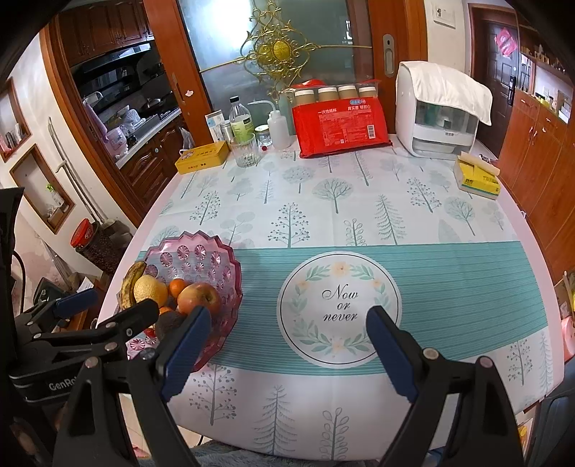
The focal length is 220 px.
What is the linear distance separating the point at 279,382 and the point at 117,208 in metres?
1.488

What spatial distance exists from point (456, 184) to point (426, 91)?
0.267 m

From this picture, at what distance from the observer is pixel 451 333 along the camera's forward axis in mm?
265

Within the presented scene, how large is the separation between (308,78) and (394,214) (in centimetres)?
54.7

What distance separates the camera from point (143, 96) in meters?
1.507

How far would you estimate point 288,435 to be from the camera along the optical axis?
225mm

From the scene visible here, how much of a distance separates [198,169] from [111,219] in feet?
3.582

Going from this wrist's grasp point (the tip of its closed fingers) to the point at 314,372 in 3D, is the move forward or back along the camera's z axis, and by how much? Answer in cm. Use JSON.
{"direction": "forward", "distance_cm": 15.1}

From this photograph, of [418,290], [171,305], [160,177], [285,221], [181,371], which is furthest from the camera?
[160,177]

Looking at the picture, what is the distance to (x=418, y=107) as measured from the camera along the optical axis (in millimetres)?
421

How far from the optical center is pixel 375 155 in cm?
58.1

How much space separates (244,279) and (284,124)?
0.504 metres

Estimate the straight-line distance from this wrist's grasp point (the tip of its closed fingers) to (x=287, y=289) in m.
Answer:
0.245

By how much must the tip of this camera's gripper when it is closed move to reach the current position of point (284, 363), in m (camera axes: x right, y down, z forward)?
(-0.007, 0.136, 0.167)

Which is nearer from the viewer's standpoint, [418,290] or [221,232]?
[418,290]

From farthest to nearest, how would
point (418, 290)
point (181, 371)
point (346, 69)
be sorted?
point (346, 69), point (418, 290), point (181, 371)

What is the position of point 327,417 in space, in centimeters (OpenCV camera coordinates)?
(5.4, 23.7, 23.4)

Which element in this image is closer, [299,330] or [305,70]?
[299,330]

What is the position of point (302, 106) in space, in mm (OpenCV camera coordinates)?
(38, -383, 509)

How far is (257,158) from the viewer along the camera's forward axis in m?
0.642

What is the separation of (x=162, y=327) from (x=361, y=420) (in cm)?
30.7

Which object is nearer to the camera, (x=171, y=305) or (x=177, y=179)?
(x=171, y=305)

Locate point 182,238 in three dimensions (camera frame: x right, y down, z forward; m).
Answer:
(-0.210, -0.018, 0.398)

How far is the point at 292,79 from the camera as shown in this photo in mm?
586

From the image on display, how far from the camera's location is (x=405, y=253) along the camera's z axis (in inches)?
14.68

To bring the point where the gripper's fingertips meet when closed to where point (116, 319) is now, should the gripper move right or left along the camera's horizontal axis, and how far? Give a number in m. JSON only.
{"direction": "left", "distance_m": 0.106}

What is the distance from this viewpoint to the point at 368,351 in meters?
0.285
